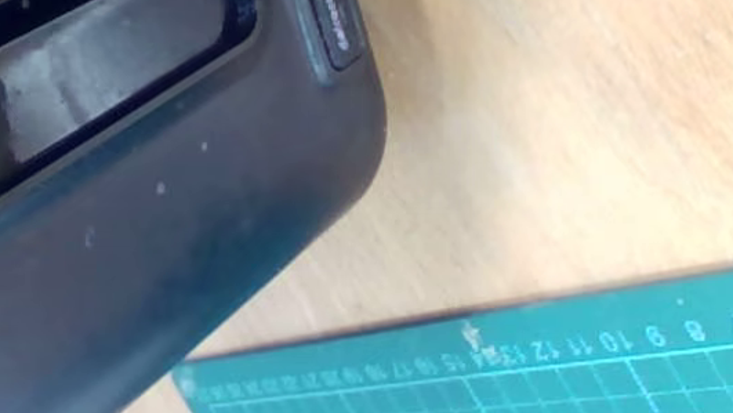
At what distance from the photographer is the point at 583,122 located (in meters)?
0.32

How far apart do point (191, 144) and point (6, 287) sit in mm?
61

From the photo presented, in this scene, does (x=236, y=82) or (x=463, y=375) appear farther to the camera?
(x=463, y=375)

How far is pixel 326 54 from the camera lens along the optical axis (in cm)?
28.9

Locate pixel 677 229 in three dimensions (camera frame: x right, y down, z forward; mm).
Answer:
(89, 6, 321)

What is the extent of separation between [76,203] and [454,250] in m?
0.18

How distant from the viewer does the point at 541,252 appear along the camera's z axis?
13.95 inches

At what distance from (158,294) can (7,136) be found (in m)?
0.06

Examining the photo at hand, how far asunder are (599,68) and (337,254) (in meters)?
0.14

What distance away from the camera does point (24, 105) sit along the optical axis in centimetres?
21.0

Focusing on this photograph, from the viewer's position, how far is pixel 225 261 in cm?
26.4

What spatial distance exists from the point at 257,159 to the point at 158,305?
49 millimetres

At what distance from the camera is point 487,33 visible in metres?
0.32

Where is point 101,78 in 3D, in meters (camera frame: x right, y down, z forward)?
(-0.060, -0.029, 0.227)

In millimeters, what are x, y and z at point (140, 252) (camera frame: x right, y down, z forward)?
(-53, 11, 239)

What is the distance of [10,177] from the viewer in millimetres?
207

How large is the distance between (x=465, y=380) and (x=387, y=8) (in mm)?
145

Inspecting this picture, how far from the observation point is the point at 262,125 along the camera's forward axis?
27.1 cm

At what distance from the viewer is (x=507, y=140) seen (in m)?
0.34
